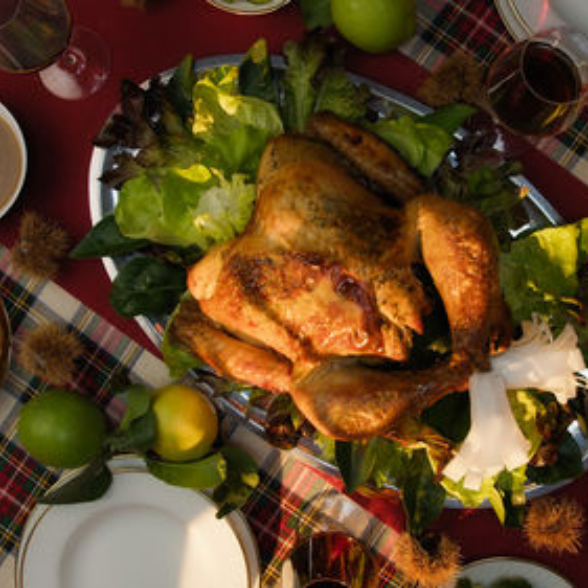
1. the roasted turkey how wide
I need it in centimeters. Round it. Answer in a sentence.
In reality, the roasted turkey is 25 cm wide.
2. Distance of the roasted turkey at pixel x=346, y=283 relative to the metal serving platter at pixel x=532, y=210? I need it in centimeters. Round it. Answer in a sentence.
A straight line from the metal serving platter at pixel x=532, y=210 to the roasted turkey at pixel x=346, y=283 would be 23 cm long.
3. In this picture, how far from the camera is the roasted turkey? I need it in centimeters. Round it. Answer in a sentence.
The z-distance from the camera to the roasted turkey is 74 cm.
